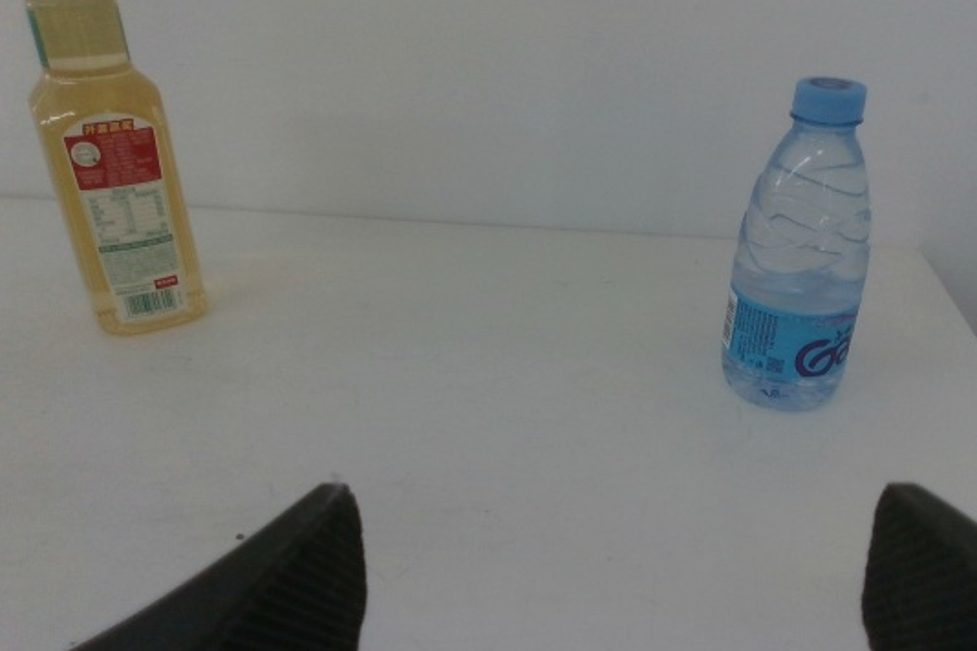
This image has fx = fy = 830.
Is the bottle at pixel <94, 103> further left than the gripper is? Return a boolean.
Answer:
true
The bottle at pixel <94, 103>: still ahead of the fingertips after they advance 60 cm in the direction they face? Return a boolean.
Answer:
false
